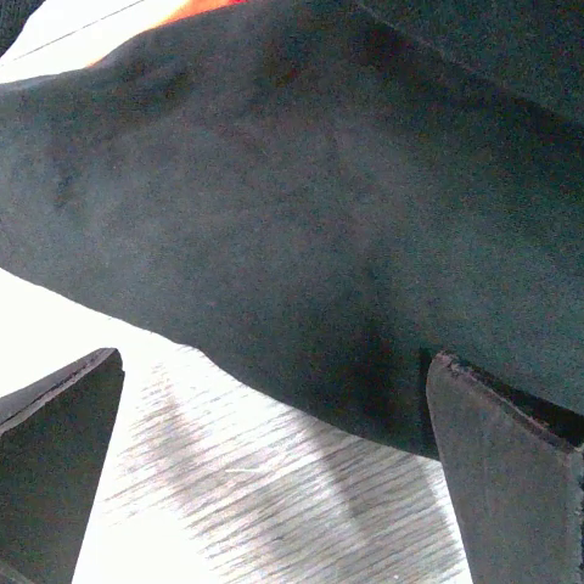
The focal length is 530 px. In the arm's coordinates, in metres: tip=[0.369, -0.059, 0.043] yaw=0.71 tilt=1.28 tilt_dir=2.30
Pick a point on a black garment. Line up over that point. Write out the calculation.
Black garment: pixel (274, 189)
Going straight down, the gripper lands at: (273, 378)
Offset right in the image ≈ 0.001 m
Offset up in the image ≈ 0.056 m
Image right, in the arm's axes = (cos(yaw), sin(yaw)) = (cos(0.71), sin(0.71)) = (0.758, 0.652)
Image up, in the arm's axes = (-sin(yaw), cos(yaw)) = (-0.652, 0.758)
Move = offset right * image right + offset up * image up = 0.001 * (0.758, 0.652) + 0.056 * (-0.652, 0.758) = (-0.036, 0.043) m
New position = tip + move = (0.369, -0.059) + (-0.036, 0.043) = (0.333, -0.016) m
Length of the move = sqrt((-0.036)^2 + 0.043^2) = 0.056 m
Already lined up (within 0.02 m)? 0.056 >= 0.02, so no
